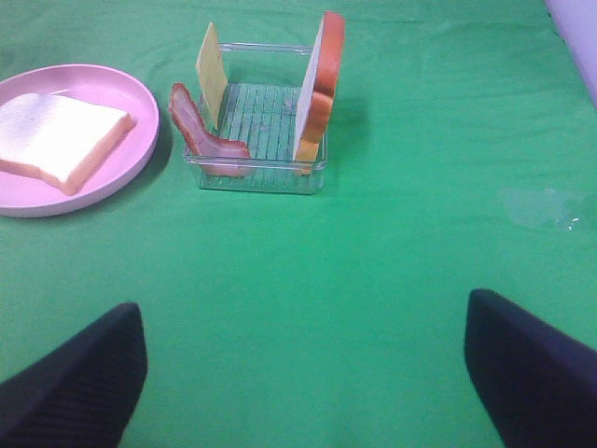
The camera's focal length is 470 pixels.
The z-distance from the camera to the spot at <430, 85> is 57.8 cm.
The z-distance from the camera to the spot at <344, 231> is 43.4 cm.
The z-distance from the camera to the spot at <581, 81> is 59.3 cm.
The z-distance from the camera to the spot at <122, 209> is 44.1 cm.
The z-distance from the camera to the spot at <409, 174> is 48.3 cm.
